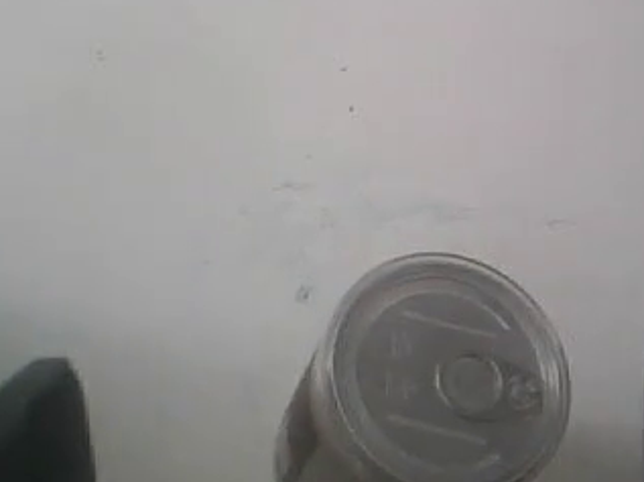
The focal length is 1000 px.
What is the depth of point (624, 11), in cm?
55.0
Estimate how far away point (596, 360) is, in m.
0.440
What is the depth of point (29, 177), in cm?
43.5
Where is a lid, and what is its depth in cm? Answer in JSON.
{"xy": [445, 363], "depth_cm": 30.1}
